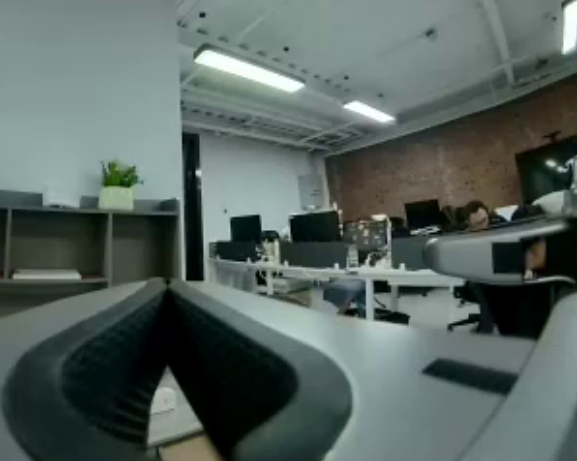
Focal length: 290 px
Quick one: the point at [198, 136] or the point at [270, 270], which is farther out from the camera? Answer: The point at [198, 136].
I'd like the distance from the camera to the point at [210, 308]. Answer: 97 mm.
distance from camera to the point at [109, 80]? Answer: 851 mm.
Give the depth of the point at [142, 235] relative to the camera. Answer: 977 mm.
How far does the camera sit from the point at [196, 215]? Answer: 4197 mm.
